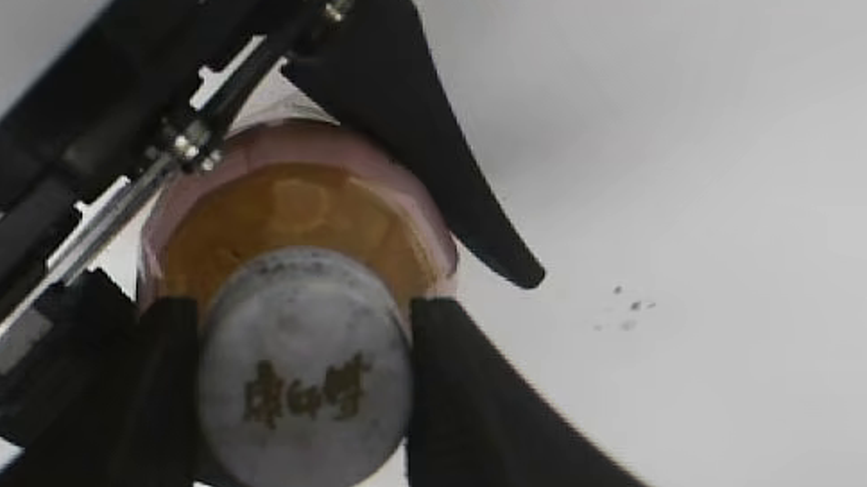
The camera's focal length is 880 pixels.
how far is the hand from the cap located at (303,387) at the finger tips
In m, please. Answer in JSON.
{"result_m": 0.011}

